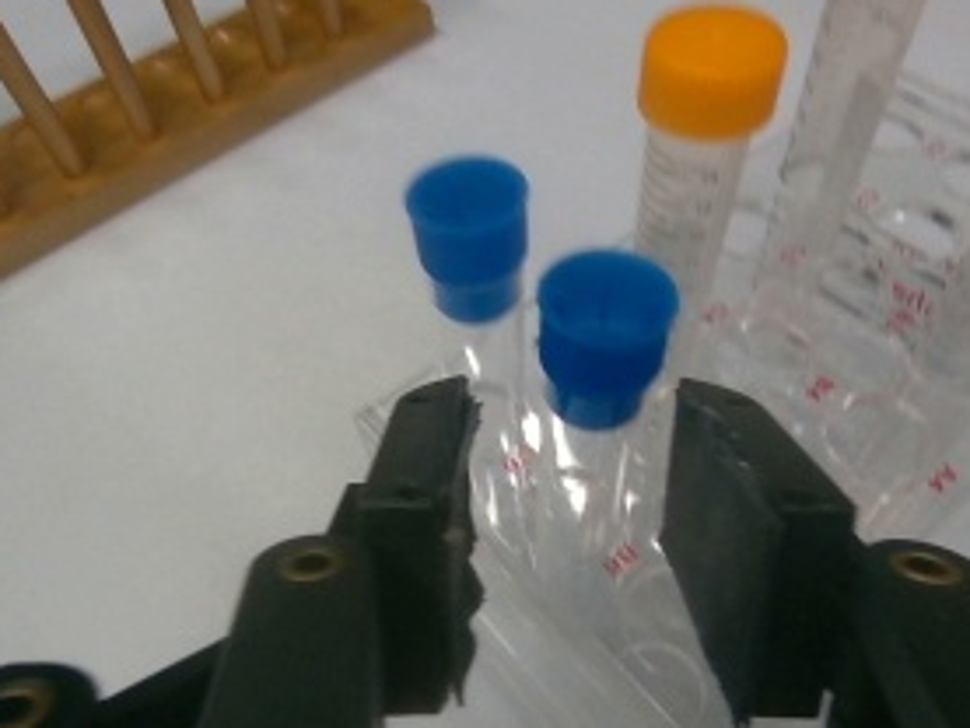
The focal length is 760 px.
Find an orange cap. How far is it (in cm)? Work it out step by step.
Position in the image: (716, 43)
Edge pixels: (646, 57), (780, 84)
Apparent span = √((780 - 646)² + (84 - 57)²) = 137 px
Actual span ≈ 1.9 cm
Depth = focal length × actual span / apparent span = 760 × 1.9 / 137 = 10.5 cm
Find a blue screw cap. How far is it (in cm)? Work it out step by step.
Position in the image: (607, 292)
Edge pixels: (607, 253), (607, 428)
Apparent span = 428 - 253 = 175 px
Actual span ≈ 2.0 cm
Depth = focal length × actual span / apparent span = 760 × 2.0 / 175 = 8.7 cm
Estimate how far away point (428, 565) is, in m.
0.07
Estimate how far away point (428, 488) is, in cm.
7.5
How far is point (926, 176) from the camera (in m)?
0.16
